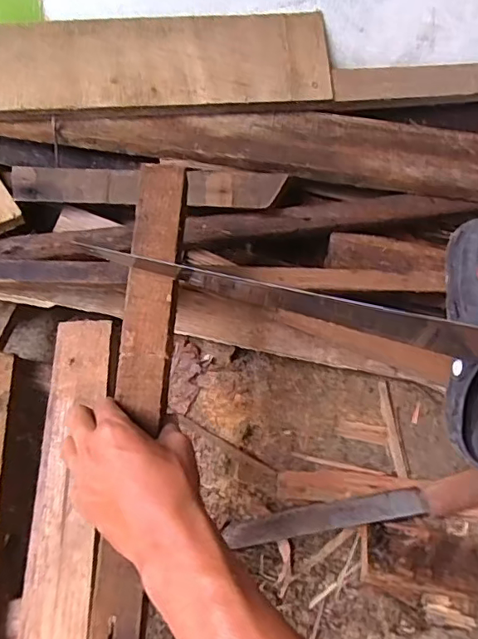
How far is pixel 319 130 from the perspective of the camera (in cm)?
61.3

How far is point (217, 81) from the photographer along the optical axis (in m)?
0.595

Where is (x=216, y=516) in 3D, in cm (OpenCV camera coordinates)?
(-2.6, 22.5, 64.2)

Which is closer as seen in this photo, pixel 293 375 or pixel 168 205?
pixel 168 205

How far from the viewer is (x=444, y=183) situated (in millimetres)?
588

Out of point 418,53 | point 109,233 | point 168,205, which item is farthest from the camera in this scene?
point 418,53

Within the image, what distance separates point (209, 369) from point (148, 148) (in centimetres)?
28.2

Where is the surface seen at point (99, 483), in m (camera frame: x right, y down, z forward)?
(-0.096, 0.110, 0.375)

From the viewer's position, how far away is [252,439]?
0.669 metres

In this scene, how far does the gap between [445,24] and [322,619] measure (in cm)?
70.9

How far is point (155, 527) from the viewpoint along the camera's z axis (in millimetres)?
354

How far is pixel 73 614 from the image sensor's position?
51.9 cm

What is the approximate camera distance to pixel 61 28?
0.586m

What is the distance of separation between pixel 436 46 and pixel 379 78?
0.323 feet

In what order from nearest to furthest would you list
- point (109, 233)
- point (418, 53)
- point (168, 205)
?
1. point (168, 205)
2. point (109, 233)
3. point (418, 53)

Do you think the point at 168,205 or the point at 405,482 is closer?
the point at 168,205

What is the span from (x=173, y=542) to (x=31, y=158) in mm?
486

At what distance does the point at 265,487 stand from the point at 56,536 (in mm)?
238

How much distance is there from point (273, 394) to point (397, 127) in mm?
361

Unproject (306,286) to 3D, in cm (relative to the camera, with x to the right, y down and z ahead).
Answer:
(7.2, -3.7, 55.7)

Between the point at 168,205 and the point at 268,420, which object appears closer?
the point at 168,205

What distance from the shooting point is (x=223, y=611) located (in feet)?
1.012

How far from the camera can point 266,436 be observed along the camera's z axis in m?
0.668
